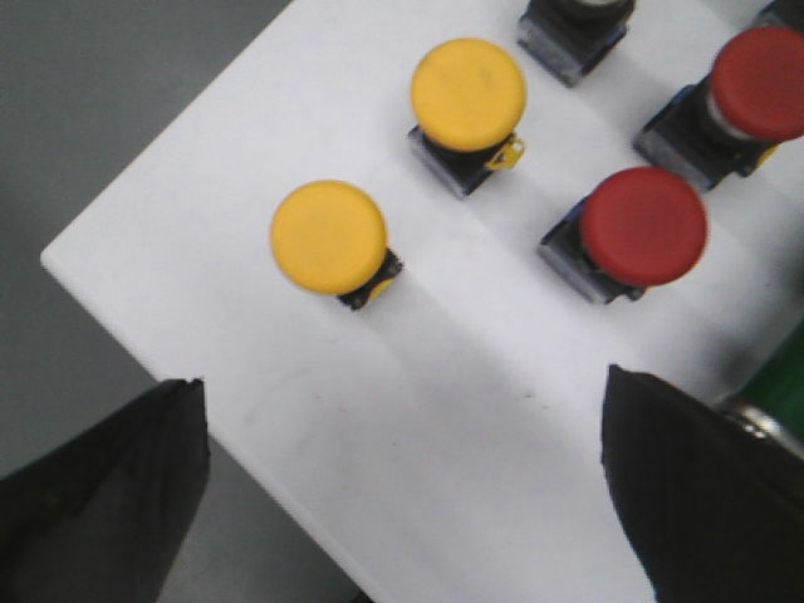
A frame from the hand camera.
Operator: how far away is the yellow button at (467,88) from the camera in this shot
Give it in centimetres. Answer in JSON.
Robot: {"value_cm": 20.0}
Operator: How wide must the gripper open to fit around the yellow button at (467,88)? Give it in centimetres. Answer in JSON.
Robot: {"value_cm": 3.7}
